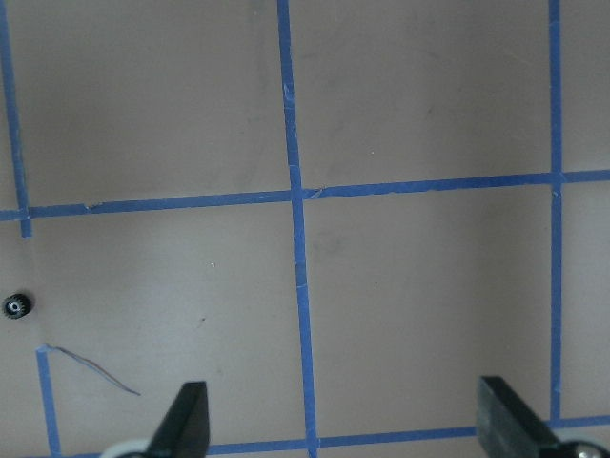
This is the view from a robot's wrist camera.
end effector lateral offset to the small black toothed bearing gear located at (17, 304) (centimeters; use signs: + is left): 27.4
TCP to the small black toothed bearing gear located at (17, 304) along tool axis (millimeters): 235
